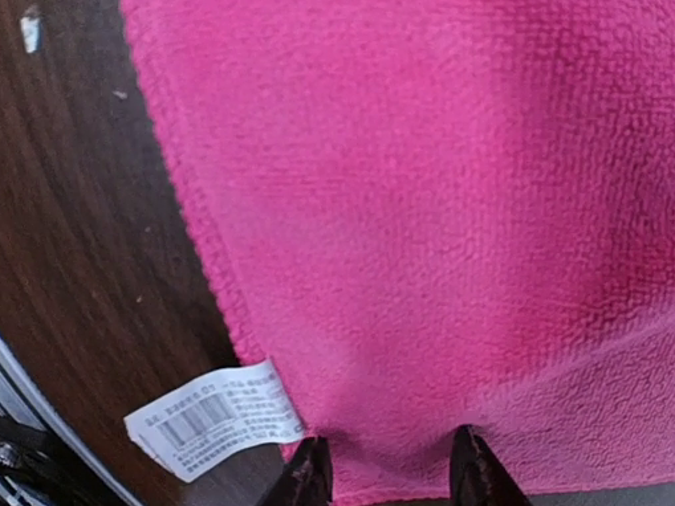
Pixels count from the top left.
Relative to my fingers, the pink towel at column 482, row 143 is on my right.
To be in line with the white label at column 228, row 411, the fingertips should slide 3.4 centimetres to the left.
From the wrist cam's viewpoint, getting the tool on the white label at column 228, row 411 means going up.
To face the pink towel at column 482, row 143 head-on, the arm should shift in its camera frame up.
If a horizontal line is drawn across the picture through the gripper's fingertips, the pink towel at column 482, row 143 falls above it.
